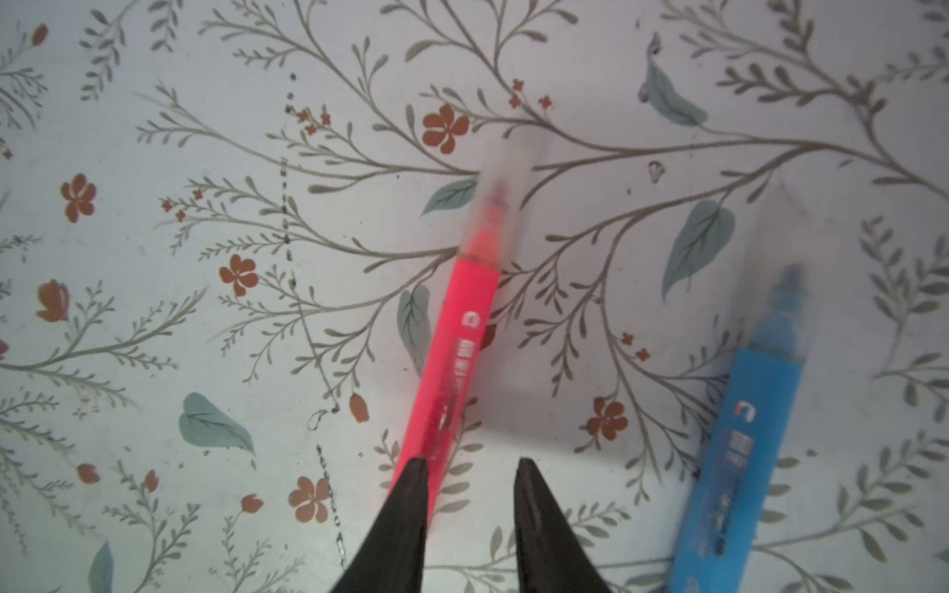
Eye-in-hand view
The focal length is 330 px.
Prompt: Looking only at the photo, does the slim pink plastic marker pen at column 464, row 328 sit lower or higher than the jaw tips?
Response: higher

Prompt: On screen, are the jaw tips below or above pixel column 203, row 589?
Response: above

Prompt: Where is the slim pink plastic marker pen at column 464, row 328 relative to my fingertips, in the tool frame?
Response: 0.1 cm to the left, 2.8 cm up, 3.0 cm forward

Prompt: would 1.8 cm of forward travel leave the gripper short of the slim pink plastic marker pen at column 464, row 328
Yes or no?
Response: yes

